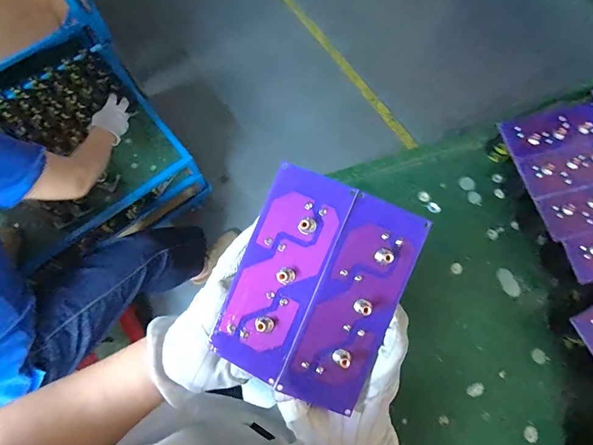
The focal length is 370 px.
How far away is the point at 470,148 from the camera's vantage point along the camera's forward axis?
0.524 meters

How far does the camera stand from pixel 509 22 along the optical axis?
1853 mm

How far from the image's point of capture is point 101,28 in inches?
50.34

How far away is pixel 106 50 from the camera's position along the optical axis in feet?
4.256

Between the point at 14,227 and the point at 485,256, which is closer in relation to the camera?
the point at 485,256

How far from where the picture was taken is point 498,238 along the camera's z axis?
0.493m

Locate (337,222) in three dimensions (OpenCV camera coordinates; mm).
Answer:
(26, 0, 234)

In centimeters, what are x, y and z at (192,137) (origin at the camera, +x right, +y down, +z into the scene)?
(-51.3, -41.9, 182.7)

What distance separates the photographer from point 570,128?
483 mm

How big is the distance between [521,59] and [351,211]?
6.889 feet

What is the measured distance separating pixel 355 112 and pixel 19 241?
1.417m

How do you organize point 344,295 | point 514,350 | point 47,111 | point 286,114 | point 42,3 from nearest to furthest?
point 344,295 → point 514,350 → point 42,3 → point 47,111 → point 286,114

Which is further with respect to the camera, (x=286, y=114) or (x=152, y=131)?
(x=286, y=114)

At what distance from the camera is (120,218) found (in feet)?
3.808

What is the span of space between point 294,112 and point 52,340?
147.9 cm

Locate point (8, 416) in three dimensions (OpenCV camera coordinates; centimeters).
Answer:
(-23.1, 15.5, 29.7)

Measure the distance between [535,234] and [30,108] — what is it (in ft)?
4.457

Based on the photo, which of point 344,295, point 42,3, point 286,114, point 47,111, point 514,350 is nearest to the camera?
point 344,295

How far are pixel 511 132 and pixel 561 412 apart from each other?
0.343m

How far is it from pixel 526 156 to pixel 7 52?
132.5cm

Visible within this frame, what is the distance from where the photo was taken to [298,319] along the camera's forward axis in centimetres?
23.7

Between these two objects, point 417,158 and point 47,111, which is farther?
point 47,111

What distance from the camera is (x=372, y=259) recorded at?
0.785 feet
